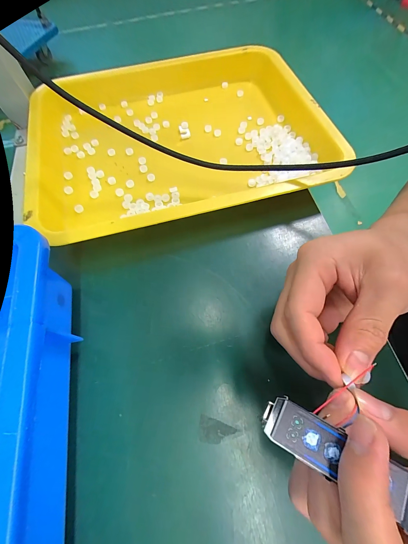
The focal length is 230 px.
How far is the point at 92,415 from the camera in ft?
0.573

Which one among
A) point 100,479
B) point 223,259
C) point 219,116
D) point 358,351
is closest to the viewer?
point 358,351

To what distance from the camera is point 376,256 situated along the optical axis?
0.447 feet

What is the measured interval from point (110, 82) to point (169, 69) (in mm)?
80

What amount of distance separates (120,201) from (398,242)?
0.244 m

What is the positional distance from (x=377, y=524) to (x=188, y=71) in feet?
1.428

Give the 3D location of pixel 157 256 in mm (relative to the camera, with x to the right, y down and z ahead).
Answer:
(-45, -16, 228)

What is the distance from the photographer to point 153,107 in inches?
12.57

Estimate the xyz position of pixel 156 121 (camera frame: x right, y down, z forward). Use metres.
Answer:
(-0.063, -0.198, 0.306)

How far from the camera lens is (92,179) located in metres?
0.267

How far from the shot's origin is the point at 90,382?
0.183 metres

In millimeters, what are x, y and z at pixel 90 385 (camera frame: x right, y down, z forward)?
(-89, 89, 183)

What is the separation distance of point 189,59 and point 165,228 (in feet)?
0.862

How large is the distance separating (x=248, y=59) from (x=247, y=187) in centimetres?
21.6

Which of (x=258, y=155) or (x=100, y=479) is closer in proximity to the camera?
(x=100, y=479)

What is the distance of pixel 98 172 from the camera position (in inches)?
10.58

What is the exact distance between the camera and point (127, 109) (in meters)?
0.316

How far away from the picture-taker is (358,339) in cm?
12.3

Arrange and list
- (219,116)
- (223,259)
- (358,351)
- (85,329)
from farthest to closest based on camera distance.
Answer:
(219,116) → (223,259) → (85,329) → (358,351)

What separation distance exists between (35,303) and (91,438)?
109mm

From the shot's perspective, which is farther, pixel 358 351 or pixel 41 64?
pixel 41 64

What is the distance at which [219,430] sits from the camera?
169mm

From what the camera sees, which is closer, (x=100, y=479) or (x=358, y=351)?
(x=358, y=351)
